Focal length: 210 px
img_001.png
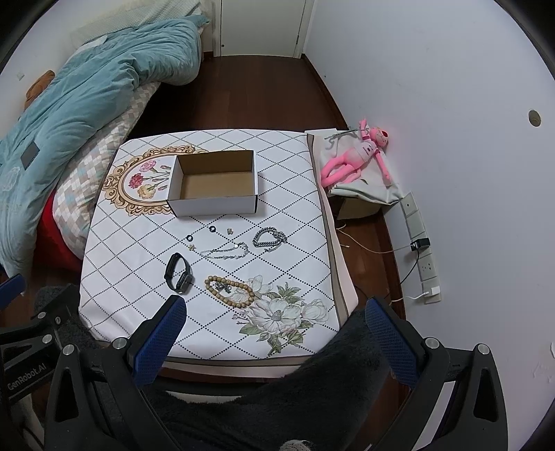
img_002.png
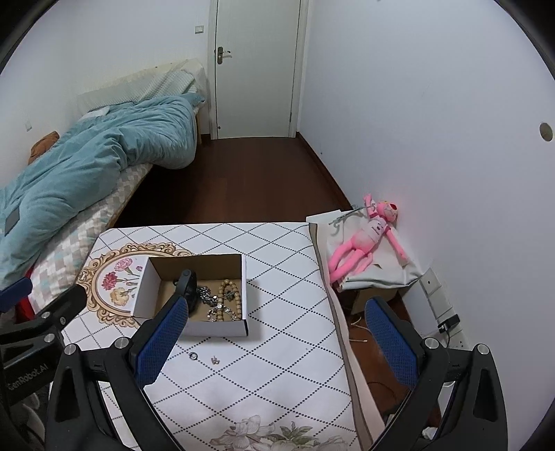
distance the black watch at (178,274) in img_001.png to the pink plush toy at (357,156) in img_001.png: 32.4 inches.
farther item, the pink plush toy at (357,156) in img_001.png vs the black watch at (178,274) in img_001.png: The pink plush toy.
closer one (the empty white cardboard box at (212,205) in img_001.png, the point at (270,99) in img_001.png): The empty white cardboard box at (212,205) in img_001.png.
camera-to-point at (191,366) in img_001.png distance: 13.1 inches.
